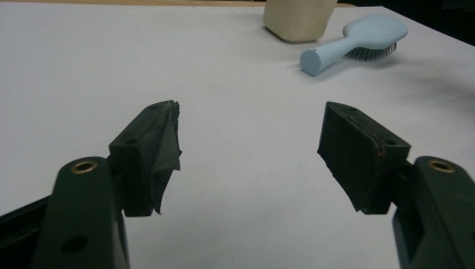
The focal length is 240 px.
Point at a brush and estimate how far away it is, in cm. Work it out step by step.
Location: (373, 33)
Edge pixels: (348, 24), (357, 59)
Apparent size = √((357 - 348)² + (59 - 24)²) = 36 px
True size ≈ 5.1 cm
Distance = focal length × true size / apparent size = 240 × 5.1 / 36 = 34.0 cm
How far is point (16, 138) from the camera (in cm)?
16.0
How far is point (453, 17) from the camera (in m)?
0.633
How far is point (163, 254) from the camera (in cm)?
12.3
